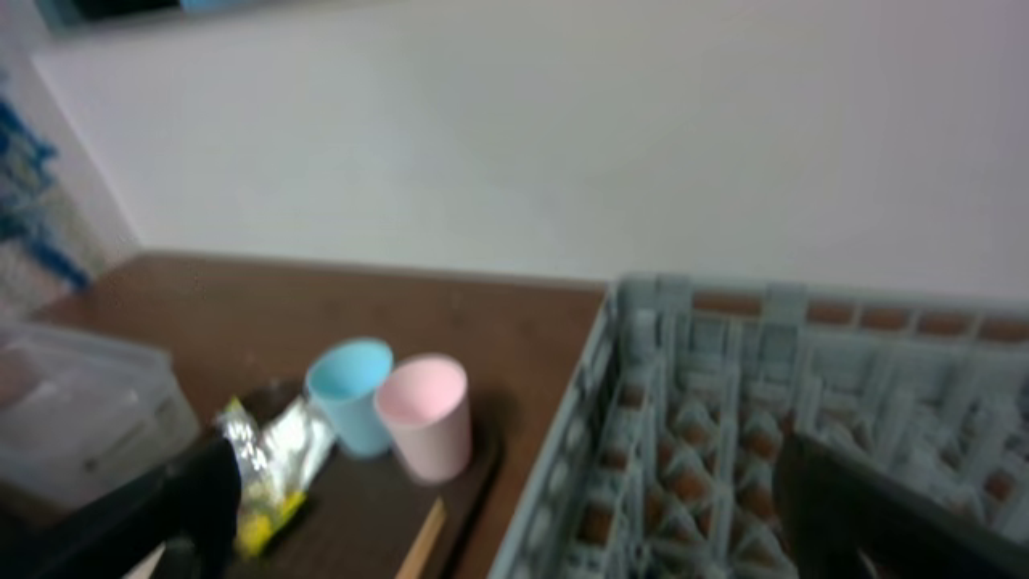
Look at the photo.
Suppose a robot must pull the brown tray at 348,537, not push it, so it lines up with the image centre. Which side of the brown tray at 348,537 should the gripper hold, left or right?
right
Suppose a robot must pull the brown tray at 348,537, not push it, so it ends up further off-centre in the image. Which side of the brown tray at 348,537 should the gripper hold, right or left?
left
